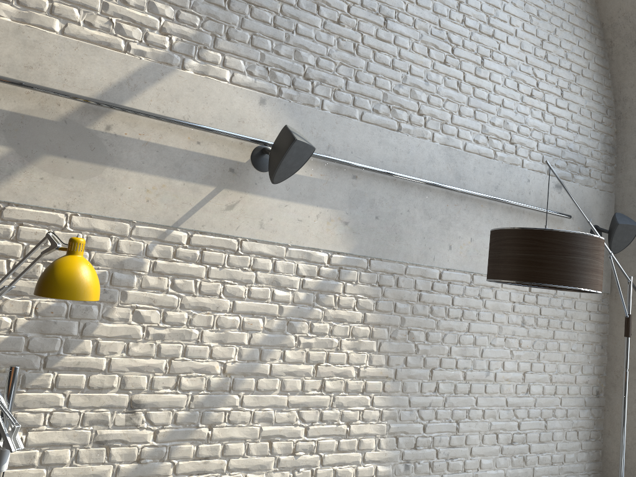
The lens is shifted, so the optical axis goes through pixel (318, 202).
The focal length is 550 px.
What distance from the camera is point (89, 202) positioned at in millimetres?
2494

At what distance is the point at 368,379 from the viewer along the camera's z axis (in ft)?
10.4

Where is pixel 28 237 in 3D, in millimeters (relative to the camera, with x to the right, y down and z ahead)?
(-1248, 150, 2367)

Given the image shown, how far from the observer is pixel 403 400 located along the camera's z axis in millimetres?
3264

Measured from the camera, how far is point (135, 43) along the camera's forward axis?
2.64m

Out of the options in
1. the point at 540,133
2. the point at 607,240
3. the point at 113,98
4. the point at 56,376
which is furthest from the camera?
the point at 607,240

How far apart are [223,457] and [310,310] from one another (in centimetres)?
85

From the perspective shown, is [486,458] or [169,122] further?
[486,458]

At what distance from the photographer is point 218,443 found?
8.93ft

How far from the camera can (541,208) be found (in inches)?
152

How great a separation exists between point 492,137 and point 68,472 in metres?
3.12

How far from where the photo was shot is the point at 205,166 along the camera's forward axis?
9.08 ft

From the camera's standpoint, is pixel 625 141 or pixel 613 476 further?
pixel 625 141

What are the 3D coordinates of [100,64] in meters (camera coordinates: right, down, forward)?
(-1.01, -0.64, 2.56)

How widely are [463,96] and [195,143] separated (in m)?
1.86

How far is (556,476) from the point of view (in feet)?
12.7

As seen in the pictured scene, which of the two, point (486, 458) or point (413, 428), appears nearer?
point (413, 428)

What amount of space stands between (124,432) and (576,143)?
364cm

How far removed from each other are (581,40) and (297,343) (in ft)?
10.6

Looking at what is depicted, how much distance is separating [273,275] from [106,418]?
1.02m

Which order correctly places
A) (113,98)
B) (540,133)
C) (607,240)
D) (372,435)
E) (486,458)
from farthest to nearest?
1. (607,240)
2. (540,133)
3. (486,458)
4. (372,435)
5. (113,98)

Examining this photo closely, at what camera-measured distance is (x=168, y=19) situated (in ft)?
8.95

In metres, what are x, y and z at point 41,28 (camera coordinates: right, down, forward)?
(-1.23, -0.77, 2.45)
